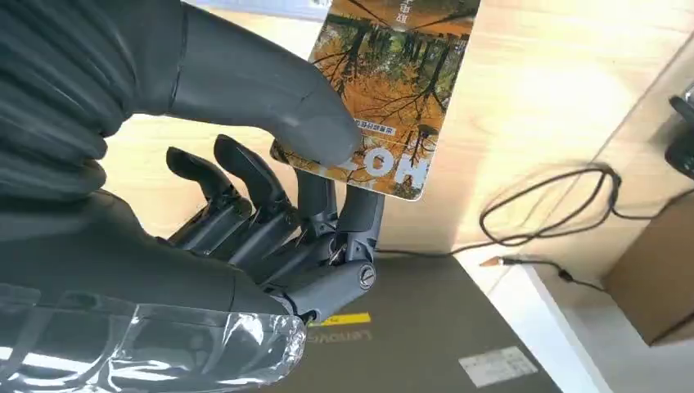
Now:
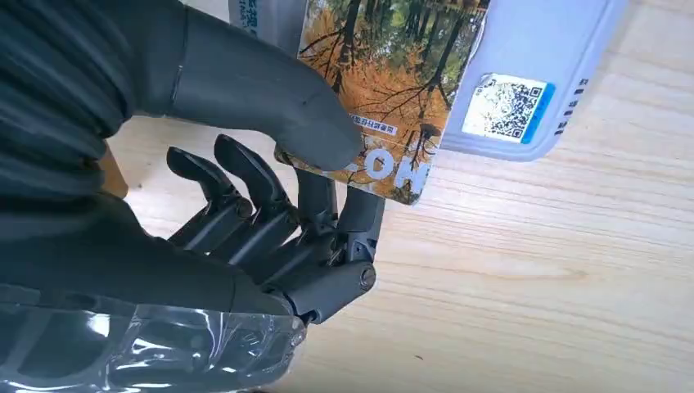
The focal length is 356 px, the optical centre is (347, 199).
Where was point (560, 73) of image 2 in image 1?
out of view
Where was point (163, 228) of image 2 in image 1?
hidden
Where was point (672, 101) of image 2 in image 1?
out of view
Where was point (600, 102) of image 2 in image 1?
out of view
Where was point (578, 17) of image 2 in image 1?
out of view
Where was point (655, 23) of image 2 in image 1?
out of view
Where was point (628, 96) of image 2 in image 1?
out of view
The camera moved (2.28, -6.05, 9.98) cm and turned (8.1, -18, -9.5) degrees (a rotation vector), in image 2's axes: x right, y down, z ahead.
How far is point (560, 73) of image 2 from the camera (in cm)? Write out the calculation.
In image 1: out of view, so can't triangulate
Depth ≈ 11.0 cm
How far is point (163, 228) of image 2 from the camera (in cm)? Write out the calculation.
In image 1: hidden, so can't triangulate
Depth ≈ 23.2 cm
